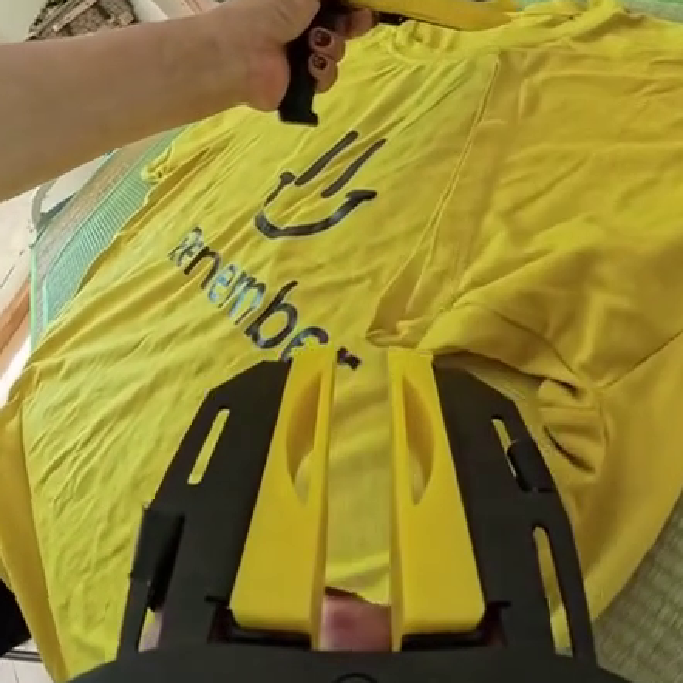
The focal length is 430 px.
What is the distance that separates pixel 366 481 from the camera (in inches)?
7.77

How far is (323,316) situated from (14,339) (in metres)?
3.74

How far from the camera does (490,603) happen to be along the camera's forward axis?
0.06 metres

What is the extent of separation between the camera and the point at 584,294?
182mm

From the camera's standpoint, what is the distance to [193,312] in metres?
0.35

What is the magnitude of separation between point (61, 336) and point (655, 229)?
1.936 feet

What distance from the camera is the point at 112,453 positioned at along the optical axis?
0.31 m

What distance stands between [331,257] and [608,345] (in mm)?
190

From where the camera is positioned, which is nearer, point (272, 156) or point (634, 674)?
point (634, 674)

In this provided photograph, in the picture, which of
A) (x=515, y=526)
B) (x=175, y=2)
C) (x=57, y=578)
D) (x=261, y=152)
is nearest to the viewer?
(x=515, y=526)

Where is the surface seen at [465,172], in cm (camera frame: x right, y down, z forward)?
(8.3, -11.4, 27.2)

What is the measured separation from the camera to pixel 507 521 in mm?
70

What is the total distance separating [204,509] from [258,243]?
1.008ft

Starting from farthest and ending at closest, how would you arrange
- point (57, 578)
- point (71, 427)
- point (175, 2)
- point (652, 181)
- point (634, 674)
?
point (175, 2)
point (71, 427)
point (57, 578)
point (652, 181)
point (634, 674)

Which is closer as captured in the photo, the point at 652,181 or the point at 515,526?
the point at 515,526

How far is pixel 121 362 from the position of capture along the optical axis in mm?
374

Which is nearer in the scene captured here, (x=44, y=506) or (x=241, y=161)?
(x=44, y=506)

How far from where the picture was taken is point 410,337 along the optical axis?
8.95 inches

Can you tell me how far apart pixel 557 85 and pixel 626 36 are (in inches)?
3.78

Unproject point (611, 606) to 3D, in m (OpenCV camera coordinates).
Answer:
(0.098, 0.096, 0.121)

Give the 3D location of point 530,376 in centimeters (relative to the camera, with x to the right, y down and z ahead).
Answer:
(8.2, 1.5, 17.7)

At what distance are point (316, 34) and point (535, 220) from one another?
0.16 meters

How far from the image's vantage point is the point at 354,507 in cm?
19.3
